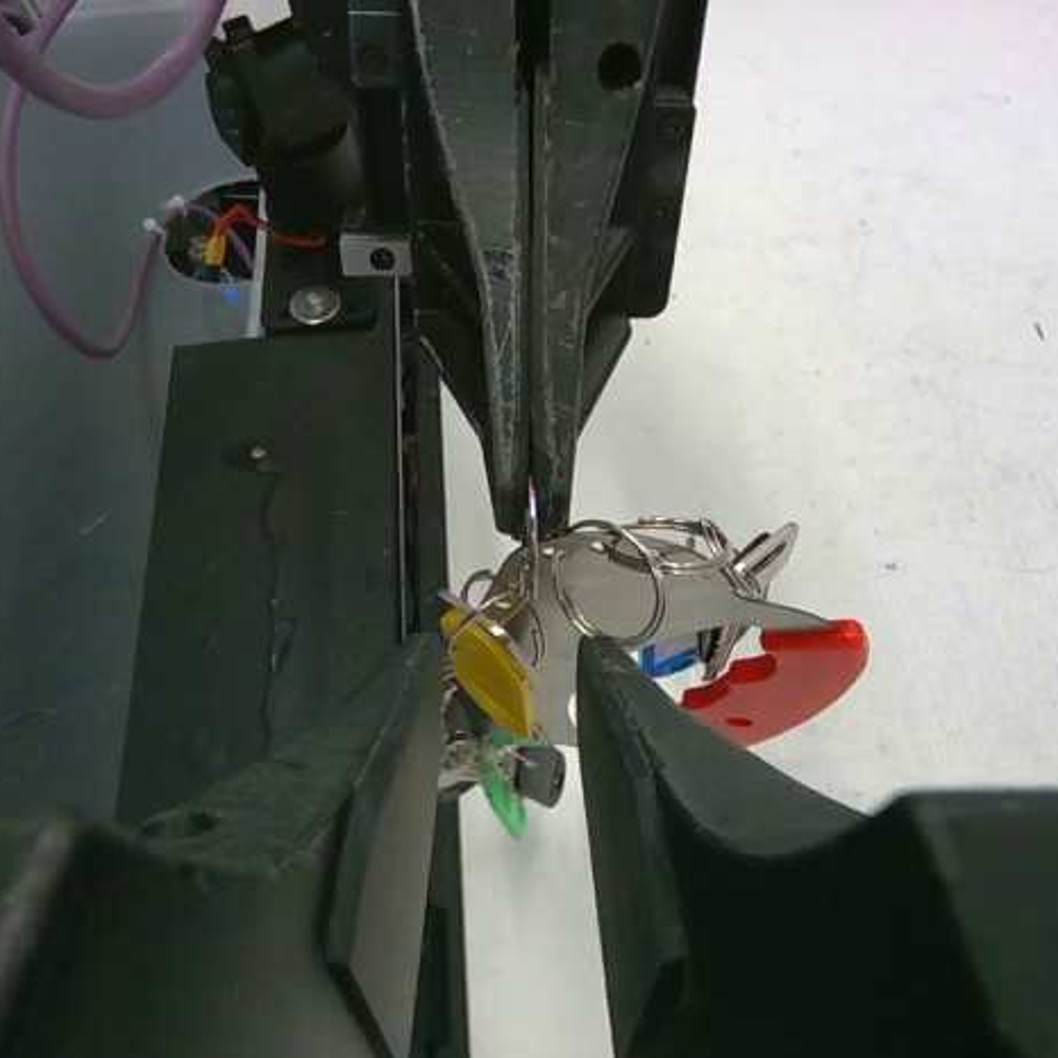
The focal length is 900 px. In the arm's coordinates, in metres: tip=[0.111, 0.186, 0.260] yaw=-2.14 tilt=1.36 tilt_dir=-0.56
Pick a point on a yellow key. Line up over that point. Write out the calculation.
Yellow key: pixel (491, 670)
Where the gripper would land: (514, 695)
Error right in the image ≈ -0.004 m
Error up in the image ≈ 0.005 m
Image right, in the arm's axes = (cos(yaw), sin(yaw)) = (cos(-2.14), sin(-2.14)) = (-0.539, -0.842)
Image up, in the arm's axes = (-sin(yaw), cos(yaw)) = (0.842, -0.539)
Move = error right × image right + error up × image up = -0.004 × (-0.539, -0.842) + 0.005 × (0.842, -0.539) = (0.006, 0.001) m
Goal = tip + move = (0.111, 0.186) + (0.006, 0.001) = (0.117, 0.187) m
Distance to move = √(0.006² + 0.001²) = 0.006 m
Lined up before moving (within 0.02 m)? 0.006 < 0.02, so yes
